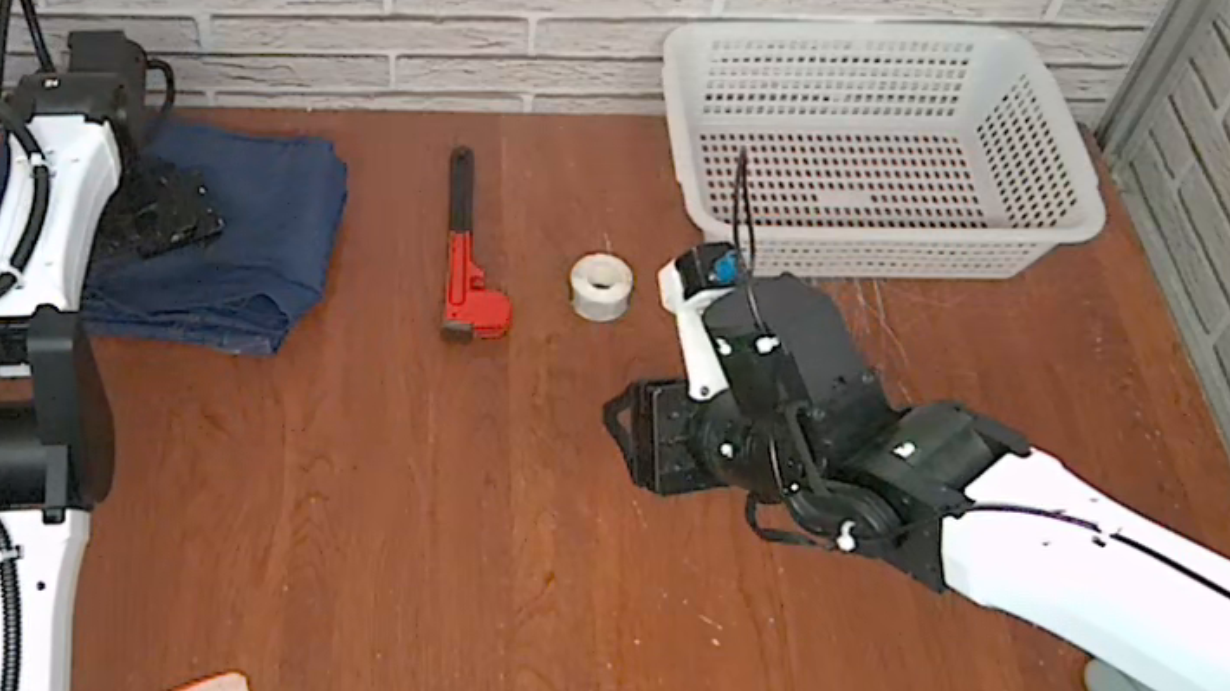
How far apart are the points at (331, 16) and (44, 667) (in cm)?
67.9
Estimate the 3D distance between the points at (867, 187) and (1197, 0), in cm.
33.1
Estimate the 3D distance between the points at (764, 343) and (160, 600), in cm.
52.6
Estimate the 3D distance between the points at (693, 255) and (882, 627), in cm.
36.0
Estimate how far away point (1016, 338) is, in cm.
110.3
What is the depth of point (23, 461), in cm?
71.8
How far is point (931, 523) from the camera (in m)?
0.58
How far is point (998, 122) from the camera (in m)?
1.20
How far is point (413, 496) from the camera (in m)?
0.99
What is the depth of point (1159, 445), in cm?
102.9
